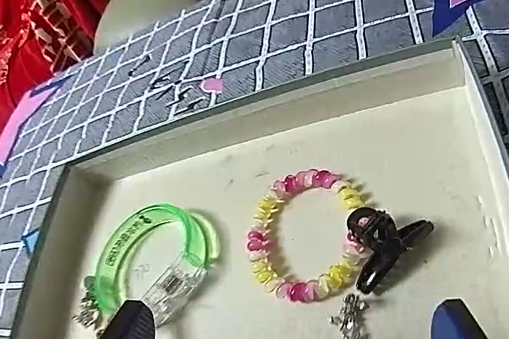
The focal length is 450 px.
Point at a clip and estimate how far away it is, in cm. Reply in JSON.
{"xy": [380, 245], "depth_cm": 19.0}
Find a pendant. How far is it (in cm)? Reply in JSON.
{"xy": [356, 336], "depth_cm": 18.6}
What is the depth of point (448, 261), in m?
0.188
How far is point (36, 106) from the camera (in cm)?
52.3
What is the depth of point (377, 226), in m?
0.190
